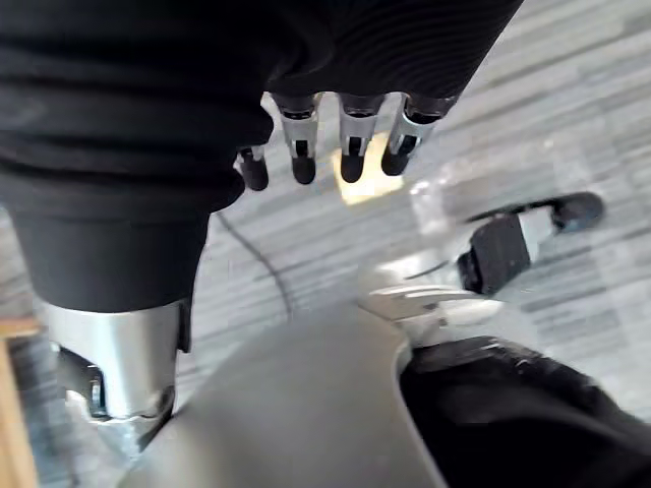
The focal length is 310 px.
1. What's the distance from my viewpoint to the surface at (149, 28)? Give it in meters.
0.037 m
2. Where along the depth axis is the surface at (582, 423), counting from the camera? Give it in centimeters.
6.7 cm
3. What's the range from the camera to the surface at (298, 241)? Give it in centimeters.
58.7 cm
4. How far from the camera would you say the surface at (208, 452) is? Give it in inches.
3.0 in
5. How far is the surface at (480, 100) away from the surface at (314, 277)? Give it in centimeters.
41.9 cm
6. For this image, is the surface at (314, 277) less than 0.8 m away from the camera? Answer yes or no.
yes
